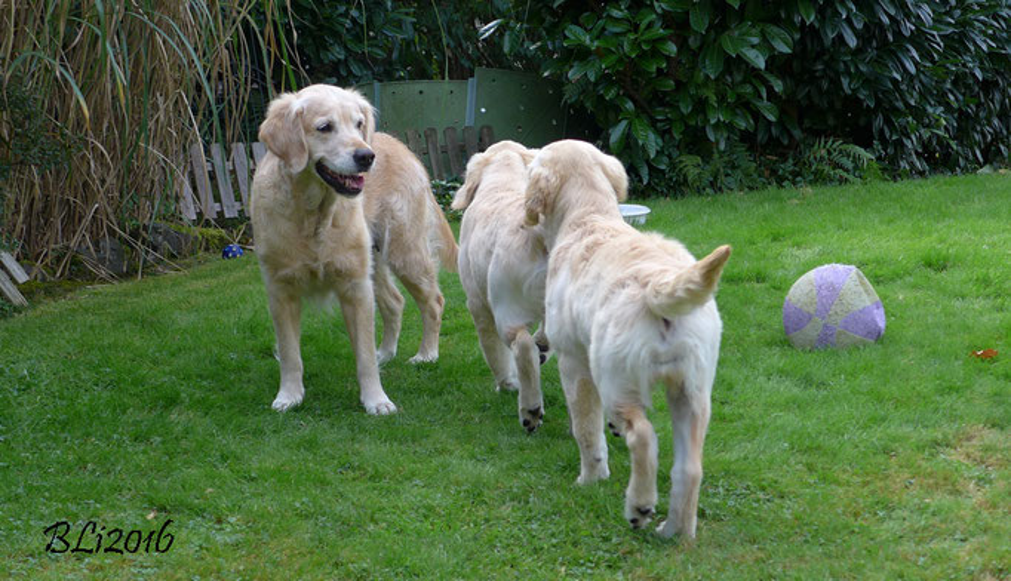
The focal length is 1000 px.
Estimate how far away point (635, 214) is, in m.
8.836
